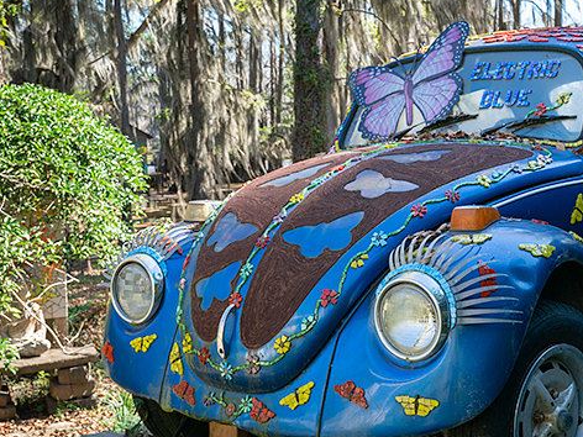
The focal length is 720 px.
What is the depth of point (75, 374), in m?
5.828
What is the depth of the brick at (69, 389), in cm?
581.2
